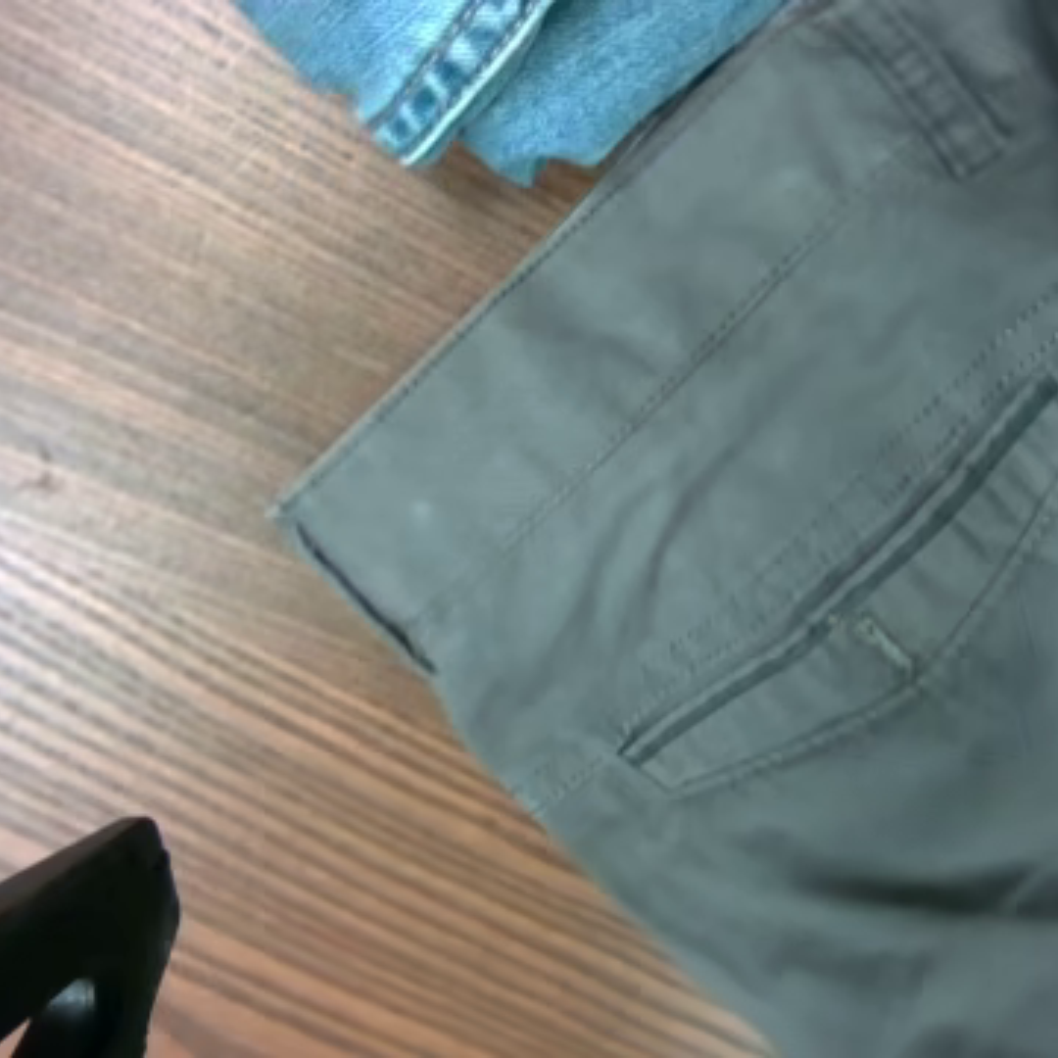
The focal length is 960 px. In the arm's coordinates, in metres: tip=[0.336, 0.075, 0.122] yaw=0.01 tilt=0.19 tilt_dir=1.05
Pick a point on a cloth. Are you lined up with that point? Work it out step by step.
Cloth: at (965, 501)
Where the gripper would land: (582, 509)
Offset right in the picture ≈ 0.092 m
Offset up in the picture ≈ 0.001 m
Picture right, in the arm's axes = (cos(yaw), sin(yaw)) = (cos(0.01), sin(0.01)) = (1.000, 0.010)
Picture up, in the arm's axes = (-sin(yaw), cos(yaw)) = (-0.010, 1.000)
Move = offset right × picture right + offset up × picture up = 0.092 × (1.000, 0.010) + 0.001 × (-0.010, 1.000) = (0.092, 0.002) m
Target = tip + move = (0.336, 0.075) + (0.092, 0.002) = (0.428, 0.077) m
Distance to move = √(0.092² + 0.002²) = 0.092 m
Lined up (within 0.02 m)? 0.092 ≥ 0.02, so no
